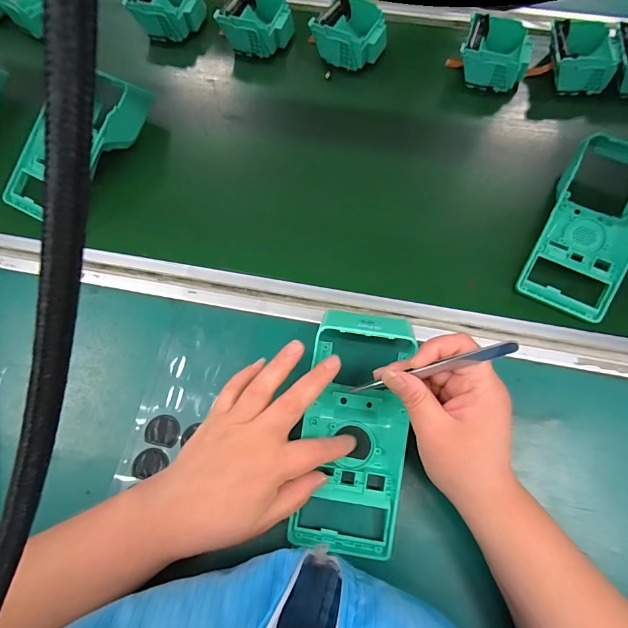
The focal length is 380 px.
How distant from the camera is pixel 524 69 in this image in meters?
0.45

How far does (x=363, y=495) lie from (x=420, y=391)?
0.10 meters

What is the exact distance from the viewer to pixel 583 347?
339mm

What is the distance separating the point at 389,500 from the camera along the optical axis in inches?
11.22

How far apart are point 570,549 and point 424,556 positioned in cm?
10.6

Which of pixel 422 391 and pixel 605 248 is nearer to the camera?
pixel 422 391

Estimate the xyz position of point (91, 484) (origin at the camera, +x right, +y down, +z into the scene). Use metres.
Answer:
(-0.187, 0.144, 0.320)

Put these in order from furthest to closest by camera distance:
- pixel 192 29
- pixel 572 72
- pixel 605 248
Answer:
1. pixel 192 29
2. pixel 572 72
3. pixel 605 248

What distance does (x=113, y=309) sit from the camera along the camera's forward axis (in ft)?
1.23

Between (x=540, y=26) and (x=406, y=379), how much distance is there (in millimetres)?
526

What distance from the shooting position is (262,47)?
19.15 inches

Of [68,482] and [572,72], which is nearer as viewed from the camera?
[68,482]

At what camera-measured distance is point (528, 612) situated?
23.2cm

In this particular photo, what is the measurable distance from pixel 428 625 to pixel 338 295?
264 millimetres

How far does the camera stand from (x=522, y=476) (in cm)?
30.5

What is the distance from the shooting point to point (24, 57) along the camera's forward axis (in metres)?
0.55

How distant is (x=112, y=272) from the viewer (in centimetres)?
39.5

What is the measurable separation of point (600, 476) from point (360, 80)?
1.631 ft

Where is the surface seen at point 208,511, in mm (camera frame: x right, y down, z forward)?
(-68, 127, 242)

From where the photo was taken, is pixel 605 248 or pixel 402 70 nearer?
pixel 605 248

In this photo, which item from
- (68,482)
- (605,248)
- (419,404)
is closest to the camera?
(419,404)

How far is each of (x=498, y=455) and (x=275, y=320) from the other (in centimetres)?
21.4

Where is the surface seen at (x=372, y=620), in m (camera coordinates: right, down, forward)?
(0.028, 0.149, 0.178)
